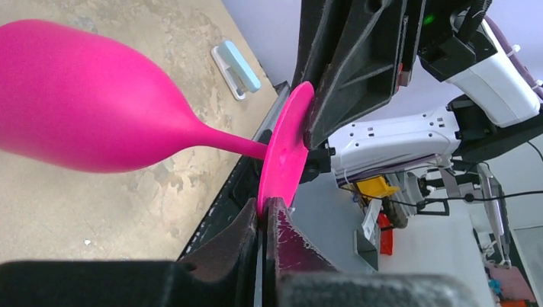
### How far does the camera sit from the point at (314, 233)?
27.4 inches

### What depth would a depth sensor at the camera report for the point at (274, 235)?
3.9 inches

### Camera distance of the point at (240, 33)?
28.0 inches

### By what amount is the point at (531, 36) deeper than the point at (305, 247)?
19.5 inches

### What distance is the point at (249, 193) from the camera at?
21.4 inches

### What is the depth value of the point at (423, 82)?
27.7 inches

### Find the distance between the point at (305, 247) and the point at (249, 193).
18.1 inches

